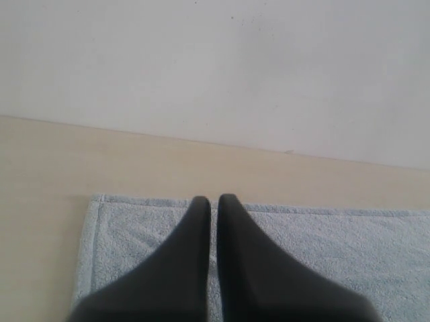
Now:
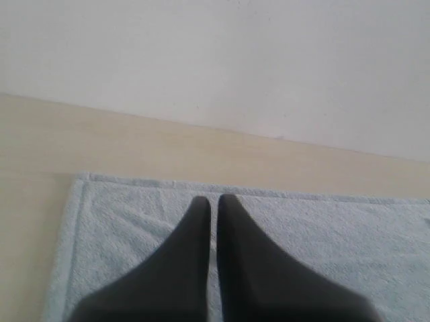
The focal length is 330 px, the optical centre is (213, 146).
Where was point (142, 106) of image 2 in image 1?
[154, 126]
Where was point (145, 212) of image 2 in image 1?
[159, 233]
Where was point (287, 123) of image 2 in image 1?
[297, 138]
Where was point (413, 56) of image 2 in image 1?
[420, 67]
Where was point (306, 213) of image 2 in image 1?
[320, 229]
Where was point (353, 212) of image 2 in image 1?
[367, 226]
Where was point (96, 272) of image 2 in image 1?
hidden
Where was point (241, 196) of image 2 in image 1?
[253, 213]
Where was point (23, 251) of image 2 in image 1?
[44, 275]
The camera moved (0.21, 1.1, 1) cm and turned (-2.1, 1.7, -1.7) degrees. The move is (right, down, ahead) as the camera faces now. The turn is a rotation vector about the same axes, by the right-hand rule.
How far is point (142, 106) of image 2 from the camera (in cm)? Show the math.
Same point in image 1: (154, 126)
Lens distortion: small
With the camera's turn undone = (154, 126) rotated by (2.1, -1.7, 1.7) degrees = (144, 112)
Disparity in y = 112 − 106 = 6 px, too small to triangulate
Depth ≈ 70.9 cm
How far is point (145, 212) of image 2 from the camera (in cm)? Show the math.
Same point in image 1: (159, 233)
Lens distortion: small
With the camera's turn undone = (159, 233) rotated by (2.1, -1.7, 1.7) degrees = (147, 219)
Disparity in y = 219 − 212 = 7 px, too small to triangulate
Depth ≈ 47.8 cm
